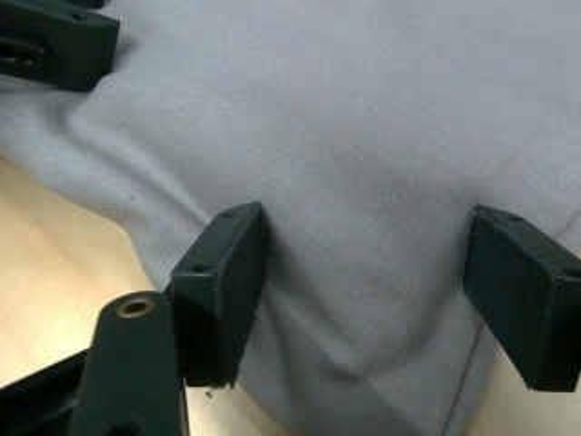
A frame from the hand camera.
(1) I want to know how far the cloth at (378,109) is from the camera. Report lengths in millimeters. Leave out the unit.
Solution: 119
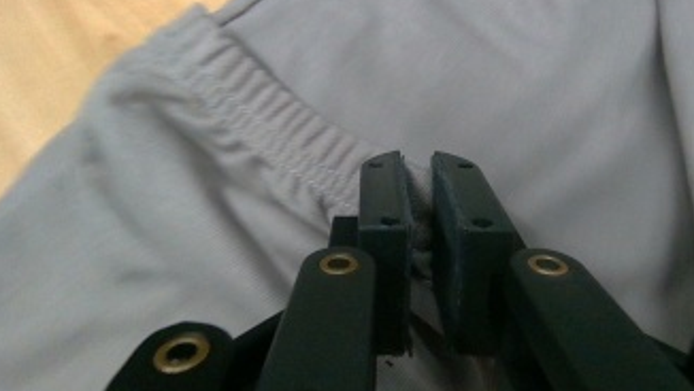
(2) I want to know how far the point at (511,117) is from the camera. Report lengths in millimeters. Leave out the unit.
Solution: 137
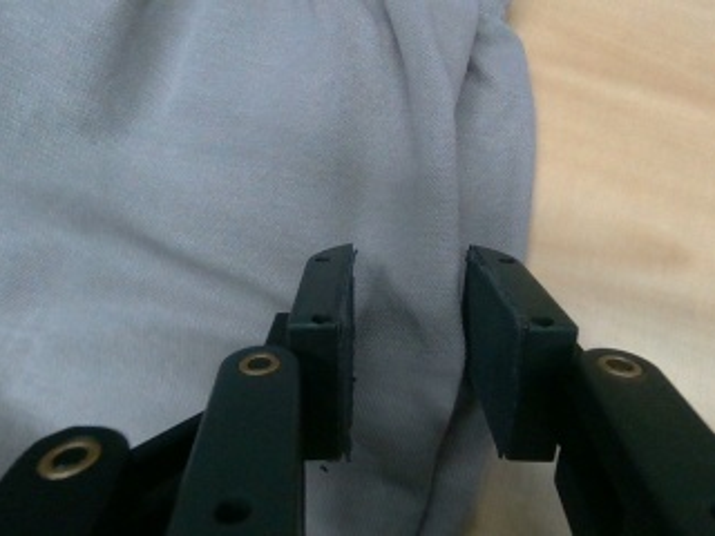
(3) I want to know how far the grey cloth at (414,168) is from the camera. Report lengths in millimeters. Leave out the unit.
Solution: 113
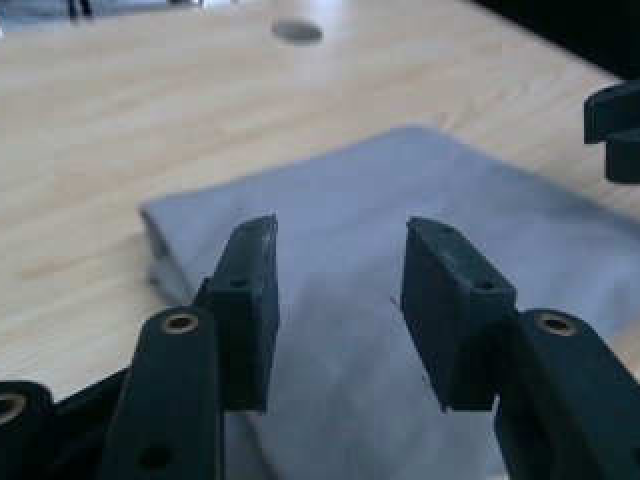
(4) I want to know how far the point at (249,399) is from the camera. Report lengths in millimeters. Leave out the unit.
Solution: 80
